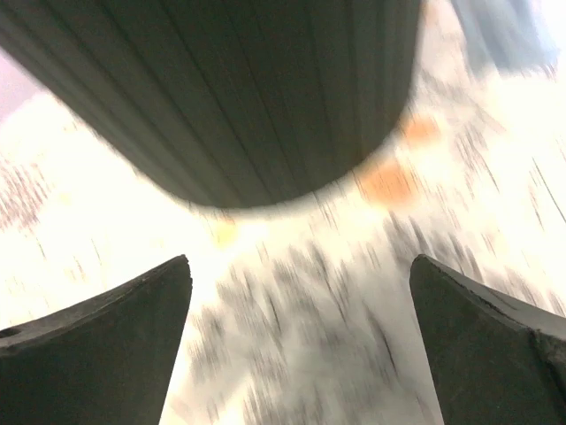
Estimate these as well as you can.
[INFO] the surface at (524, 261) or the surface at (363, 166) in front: The surface at (524, 261).
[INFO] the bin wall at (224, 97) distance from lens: 13.3cm.
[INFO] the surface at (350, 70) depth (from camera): 14.5cm.
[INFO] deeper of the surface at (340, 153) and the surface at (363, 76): The surface at (340, 153).
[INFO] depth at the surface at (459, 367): 10.1cm.
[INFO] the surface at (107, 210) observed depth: 23.3cm.
